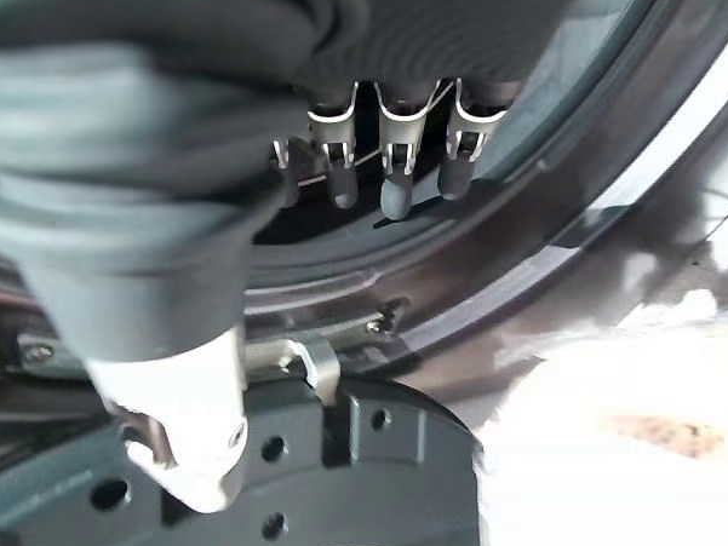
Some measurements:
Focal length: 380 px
From where the camera is, is pixel (629,124) the more distant one compared to pixel (319,473)? Write 1 for yes and 0 for no.
1
From where the camera is, is pixel (142,75) the more distant one compared to pixel (251,534)? Write 1 for yes and 0 for no.
0
From where the camera is, is pixel (250,509) the more distant one compared to pixel (39,130)? Write 1 for yes and 0 for no.
1
depth from camera for pixel (273,205)
Roughly is fine. Reply in plain English.
About 3 in.
